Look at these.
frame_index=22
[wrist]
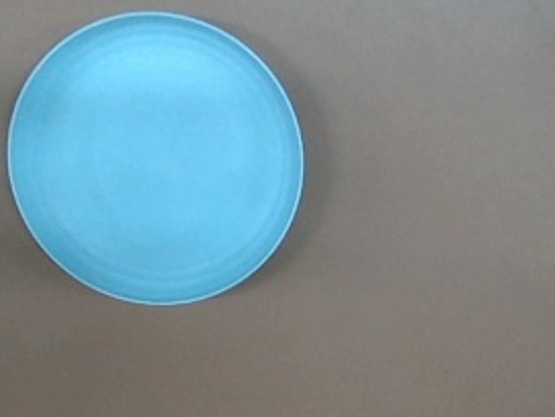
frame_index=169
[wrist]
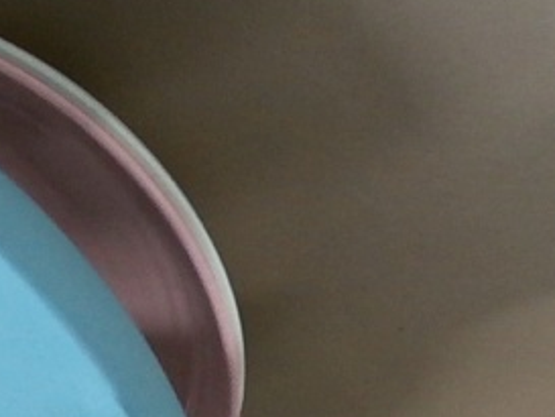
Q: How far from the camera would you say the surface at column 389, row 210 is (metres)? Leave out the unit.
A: 0.207
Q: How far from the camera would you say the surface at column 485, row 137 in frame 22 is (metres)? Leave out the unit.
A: 0.546
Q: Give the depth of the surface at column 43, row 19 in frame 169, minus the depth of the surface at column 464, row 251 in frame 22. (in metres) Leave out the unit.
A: -0.375
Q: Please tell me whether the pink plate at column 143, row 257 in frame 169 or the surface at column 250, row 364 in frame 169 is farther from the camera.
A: surface at column 250, row 364 in frame 169
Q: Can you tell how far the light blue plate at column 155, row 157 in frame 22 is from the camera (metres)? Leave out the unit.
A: 0.550
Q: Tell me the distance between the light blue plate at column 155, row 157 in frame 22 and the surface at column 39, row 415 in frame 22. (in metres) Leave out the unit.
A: 0.224
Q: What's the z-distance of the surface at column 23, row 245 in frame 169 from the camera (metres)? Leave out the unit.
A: 0.125
